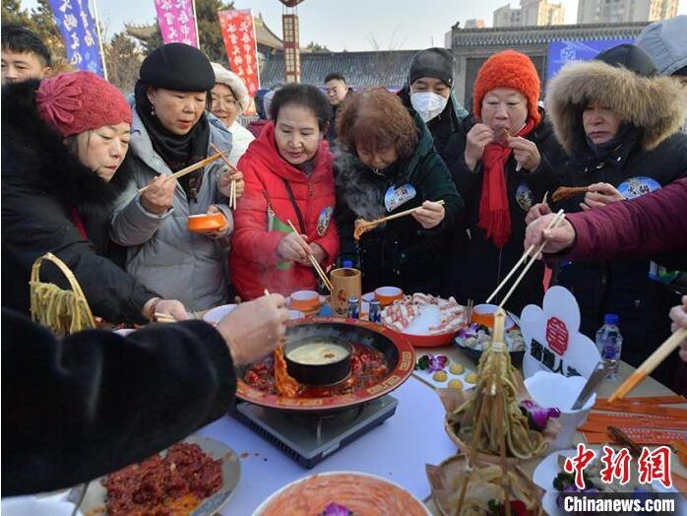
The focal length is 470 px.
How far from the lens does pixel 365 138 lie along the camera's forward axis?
2.86m

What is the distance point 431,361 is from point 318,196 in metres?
1.37

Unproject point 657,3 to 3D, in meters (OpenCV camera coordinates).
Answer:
(40.61, -32.86, 60.47)

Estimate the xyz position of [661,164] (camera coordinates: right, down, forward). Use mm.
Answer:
(1614, -471, 2373)

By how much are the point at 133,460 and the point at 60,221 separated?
143 cm

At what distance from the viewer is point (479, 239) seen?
305cm

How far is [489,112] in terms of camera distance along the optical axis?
303 centimetres

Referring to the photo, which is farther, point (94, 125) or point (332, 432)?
point (94, 125)

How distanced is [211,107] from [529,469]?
3799 millimetres

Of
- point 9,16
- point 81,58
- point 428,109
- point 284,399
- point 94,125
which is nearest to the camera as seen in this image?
point 284,399

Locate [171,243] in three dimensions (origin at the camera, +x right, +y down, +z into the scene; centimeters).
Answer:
(-101, -8, 276)

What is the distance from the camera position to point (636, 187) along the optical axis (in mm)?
2387

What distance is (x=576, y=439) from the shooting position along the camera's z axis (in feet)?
5.20

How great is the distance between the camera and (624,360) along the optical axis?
2344 mm

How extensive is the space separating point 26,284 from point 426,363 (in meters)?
1.67

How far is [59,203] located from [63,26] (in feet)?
29.7

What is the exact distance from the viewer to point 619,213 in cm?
203

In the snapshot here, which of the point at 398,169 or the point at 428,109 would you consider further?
the point at 428,109

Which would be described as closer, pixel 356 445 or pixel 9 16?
pixel 356 445

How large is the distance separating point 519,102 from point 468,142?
1.34ft

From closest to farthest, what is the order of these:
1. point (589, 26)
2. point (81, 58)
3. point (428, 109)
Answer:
point (428, 109), point (81, 58), point (589, 26)

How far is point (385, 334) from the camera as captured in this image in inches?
75.2

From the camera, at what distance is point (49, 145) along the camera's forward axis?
1.96m
